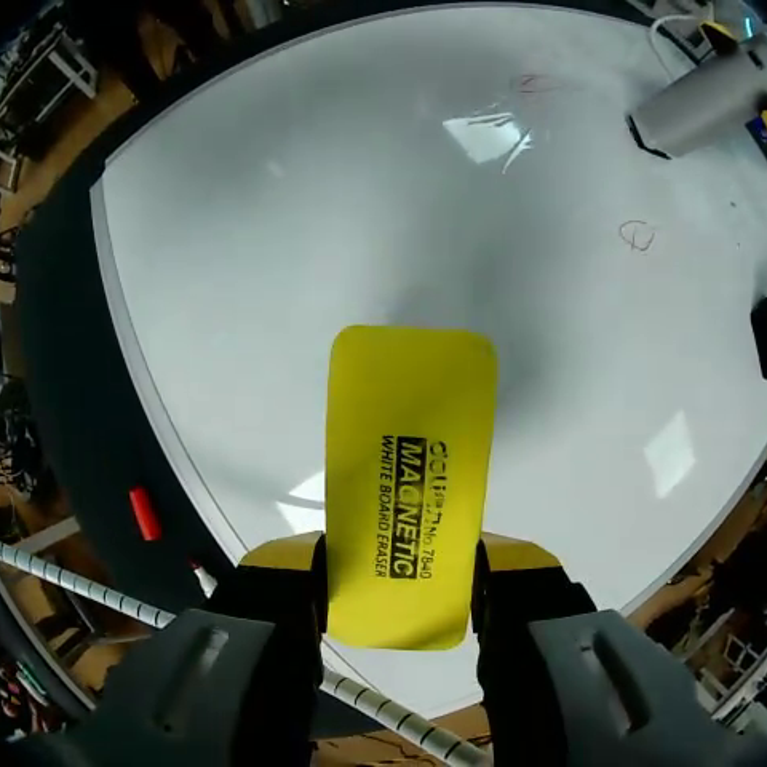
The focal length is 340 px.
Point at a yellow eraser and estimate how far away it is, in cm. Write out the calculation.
Location: (411, 390)
Edges: (326, 483), (485, 492)
Apparent span = √((485 - 326)² + (492 - 483)²) = 159 px
True span ≈ 4.4 cm
Distance from the camera = focal length × true span / apparent span = 340 × 4.4 / 159 = 9.4 cm
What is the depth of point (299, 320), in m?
0.177
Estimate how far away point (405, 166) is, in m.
0.175
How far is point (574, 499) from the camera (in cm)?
18.4
